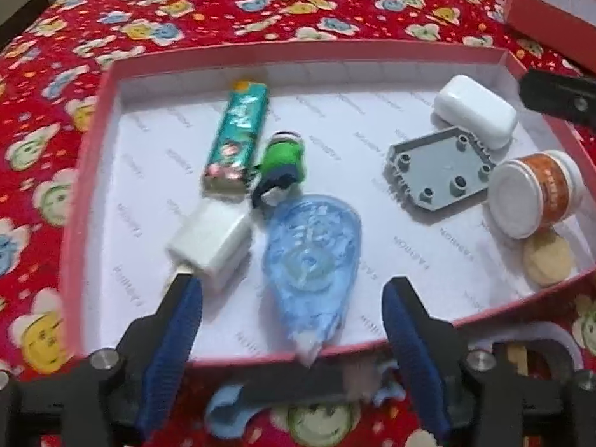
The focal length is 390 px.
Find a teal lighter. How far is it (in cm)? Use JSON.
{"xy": [238, 140], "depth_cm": 20.3}
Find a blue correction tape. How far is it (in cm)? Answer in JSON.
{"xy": [310, 257], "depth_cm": 14.7}
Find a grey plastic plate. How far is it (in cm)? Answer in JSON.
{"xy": [439, 172], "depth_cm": 20.6}
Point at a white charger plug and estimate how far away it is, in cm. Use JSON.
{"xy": [210, 245], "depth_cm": 15.0}
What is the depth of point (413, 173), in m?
0.205
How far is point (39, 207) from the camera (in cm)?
18.0
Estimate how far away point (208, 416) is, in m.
0.114
